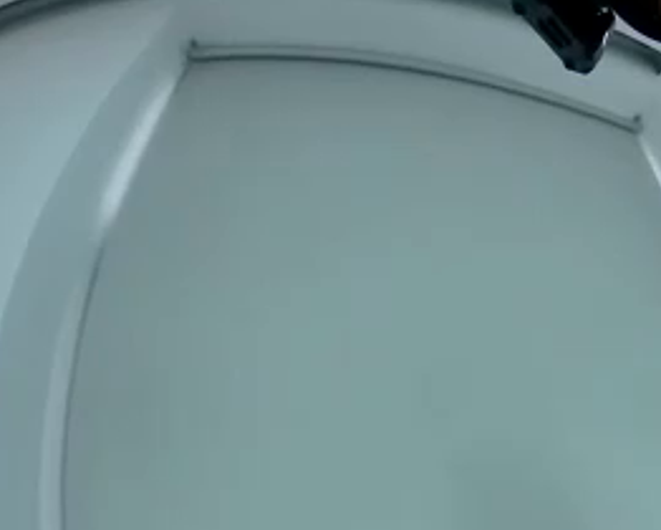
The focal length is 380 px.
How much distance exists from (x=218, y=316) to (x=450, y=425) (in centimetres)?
46.1

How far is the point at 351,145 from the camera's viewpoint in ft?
3.324

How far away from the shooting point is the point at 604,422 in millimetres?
566

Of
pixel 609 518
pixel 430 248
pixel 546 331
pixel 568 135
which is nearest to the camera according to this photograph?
pixel 609 518

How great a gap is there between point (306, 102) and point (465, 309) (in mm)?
726

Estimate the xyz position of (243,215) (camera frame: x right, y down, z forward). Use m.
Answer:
(-0.179, -0.103, 0.885)

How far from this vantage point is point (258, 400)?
2.132 ft

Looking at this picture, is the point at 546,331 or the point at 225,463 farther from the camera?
the point at 546,331

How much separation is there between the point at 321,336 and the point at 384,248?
232mm

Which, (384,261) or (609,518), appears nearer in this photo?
(609,518)

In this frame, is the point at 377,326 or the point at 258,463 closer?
the point at 258,463

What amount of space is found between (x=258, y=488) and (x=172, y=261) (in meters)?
0.468

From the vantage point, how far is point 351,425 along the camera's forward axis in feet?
2.000

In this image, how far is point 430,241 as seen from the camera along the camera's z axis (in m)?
0.832

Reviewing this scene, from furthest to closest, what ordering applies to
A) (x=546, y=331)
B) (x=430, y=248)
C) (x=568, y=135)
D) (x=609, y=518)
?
1. (x=568, y=135)
2. (x=430, y=248)
3. (x=546, y=331)
4. (x=609, y=518)

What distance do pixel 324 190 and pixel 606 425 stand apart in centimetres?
79.1

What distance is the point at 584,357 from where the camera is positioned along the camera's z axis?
2.151 ft

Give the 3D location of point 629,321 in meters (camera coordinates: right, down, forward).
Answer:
(0.675, 0.088, 0.706)

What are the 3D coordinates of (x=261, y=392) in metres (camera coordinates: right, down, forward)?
(-0.124, 0.203, 0.658)

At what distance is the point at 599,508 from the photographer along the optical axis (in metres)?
0.466

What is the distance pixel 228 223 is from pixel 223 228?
0.051ft

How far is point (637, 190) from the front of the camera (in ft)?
3.274

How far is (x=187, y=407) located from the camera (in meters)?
0.654
